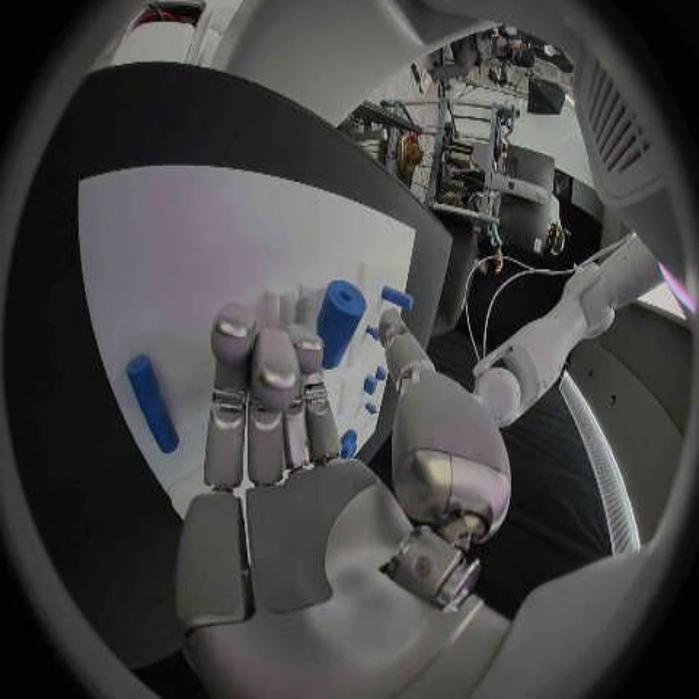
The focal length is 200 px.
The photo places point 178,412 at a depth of 10.2 cm.
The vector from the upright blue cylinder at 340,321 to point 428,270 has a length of 38.1 cm.
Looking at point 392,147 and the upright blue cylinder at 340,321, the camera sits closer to the upright blue cylinder at 340,321.
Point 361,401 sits 34.2 cm from the camera.
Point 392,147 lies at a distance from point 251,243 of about 164.7 cm.
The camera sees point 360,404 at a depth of 34.4 cm.
